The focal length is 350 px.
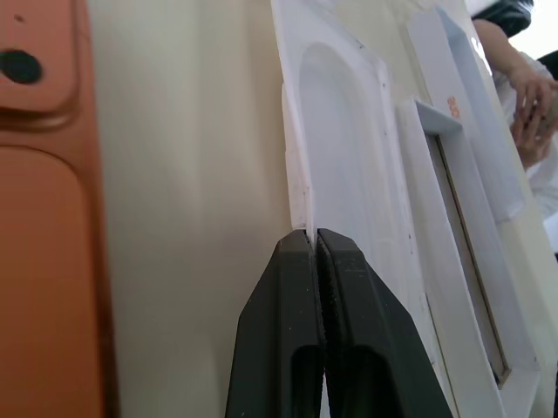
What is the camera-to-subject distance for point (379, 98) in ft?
0.592

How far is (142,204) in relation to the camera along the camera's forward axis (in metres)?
0.086

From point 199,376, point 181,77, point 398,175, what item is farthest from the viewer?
point 398,175

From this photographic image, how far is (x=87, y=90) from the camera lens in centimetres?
7.0

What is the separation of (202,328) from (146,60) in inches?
3.06

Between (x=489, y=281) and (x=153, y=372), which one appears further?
(x=489, y=281)

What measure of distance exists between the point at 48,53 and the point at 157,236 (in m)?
0.045

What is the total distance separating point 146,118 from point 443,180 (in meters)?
0.229

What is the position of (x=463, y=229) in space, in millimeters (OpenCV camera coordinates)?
(137, 15, 250)

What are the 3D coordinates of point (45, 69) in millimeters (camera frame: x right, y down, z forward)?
(-44, -26, 64)

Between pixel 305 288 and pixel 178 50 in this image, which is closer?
pixel 305 288

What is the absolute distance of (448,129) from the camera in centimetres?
26.3

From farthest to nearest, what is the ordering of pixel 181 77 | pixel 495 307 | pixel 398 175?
pixel 495 307
pixel 398 175
pixel 181 77

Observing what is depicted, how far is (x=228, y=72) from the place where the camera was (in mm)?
121

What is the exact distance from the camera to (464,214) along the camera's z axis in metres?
0.250

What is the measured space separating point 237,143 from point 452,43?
1.077 feet

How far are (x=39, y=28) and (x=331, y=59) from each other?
0.410 feet

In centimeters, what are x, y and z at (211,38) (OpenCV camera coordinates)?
(-2.3, -6.1, 12.1)

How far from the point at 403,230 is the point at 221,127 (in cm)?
10.1

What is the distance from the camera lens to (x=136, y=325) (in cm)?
7.6

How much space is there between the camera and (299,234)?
97mm

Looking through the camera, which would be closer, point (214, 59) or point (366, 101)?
point (214, 59)

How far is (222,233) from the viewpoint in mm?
100
